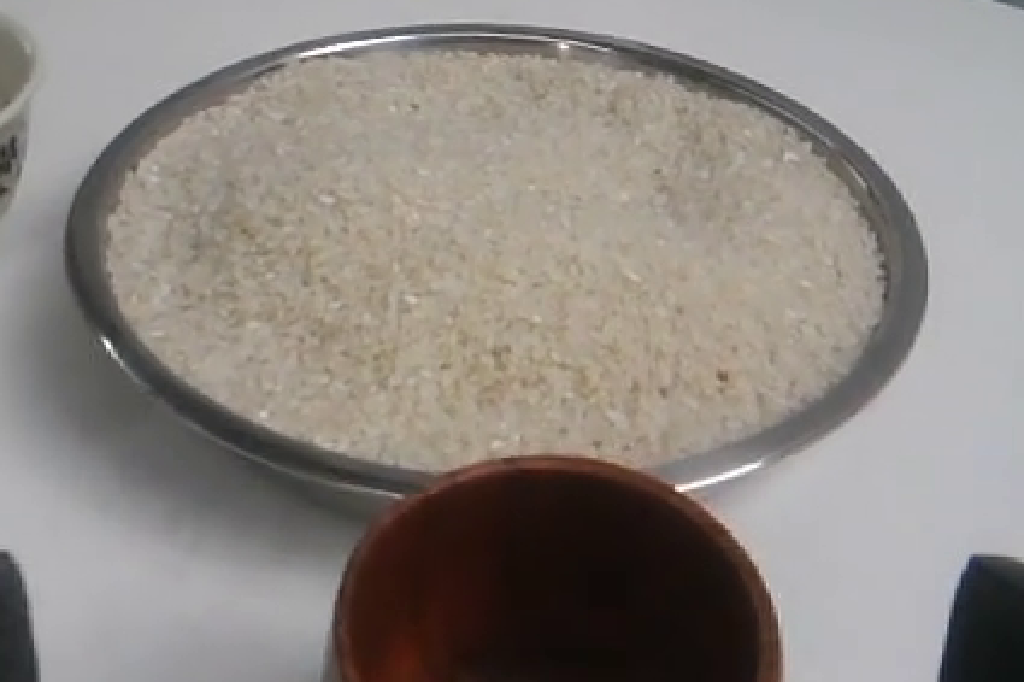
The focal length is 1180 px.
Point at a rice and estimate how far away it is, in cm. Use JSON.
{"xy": [437, 261], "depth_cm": 30.8}
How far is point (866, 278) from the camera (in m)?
0.326
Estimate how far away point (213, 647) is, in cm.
26.6
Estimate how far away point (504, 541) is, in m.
0.210
